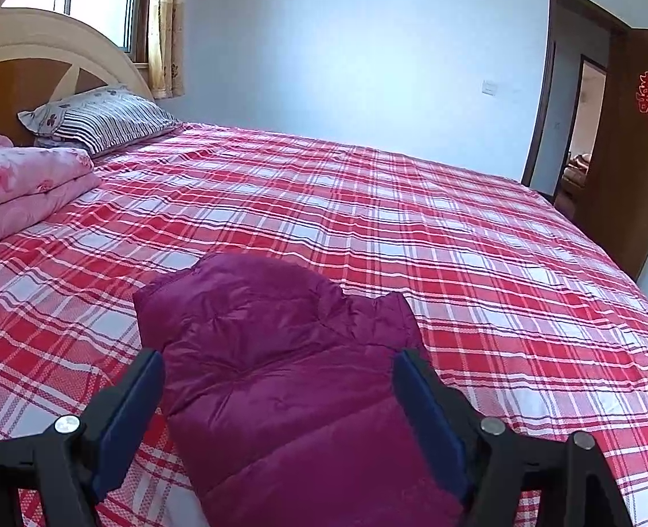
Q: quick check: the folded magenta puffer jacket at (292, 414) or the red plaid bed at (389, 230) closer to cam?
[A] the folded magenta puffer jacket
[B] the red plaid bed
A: A
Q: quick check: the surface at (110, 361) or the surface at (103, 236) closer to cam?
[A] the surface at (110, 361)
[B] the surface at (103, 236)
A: A
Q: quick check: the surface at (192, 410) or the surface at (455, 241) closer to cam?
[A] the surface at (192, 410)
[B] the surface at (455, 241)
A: A
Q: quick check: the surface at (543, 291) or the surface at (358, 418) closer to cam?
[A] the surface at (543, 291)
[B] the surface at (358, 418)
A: B
